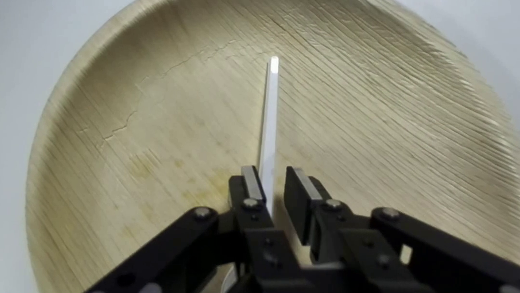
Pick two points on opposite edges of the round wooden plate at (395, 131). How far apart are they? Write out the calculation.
Actual size ~ 23.2 cm
Opposite edges: (29, 162), (497, 100)
Apparent size = sqrt((497 - 29)**2 + (162 - 100)**2) = 472 px
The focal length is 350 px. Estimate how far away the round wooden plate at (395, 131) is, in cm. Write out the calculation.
Depth = focal length * actual size / apparent size = 350 * 23.2 / 472 = 17.2 cm
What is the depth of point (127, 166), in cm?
19.4
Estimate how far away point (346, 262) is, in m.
0.10
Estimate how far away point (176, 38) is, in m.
0.19
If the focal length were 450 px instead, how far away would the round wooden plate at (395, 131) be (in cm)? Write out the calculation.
Depth = focal length * actual size / apparent size = 450 * 23.2 / 472 = 22.1 cm
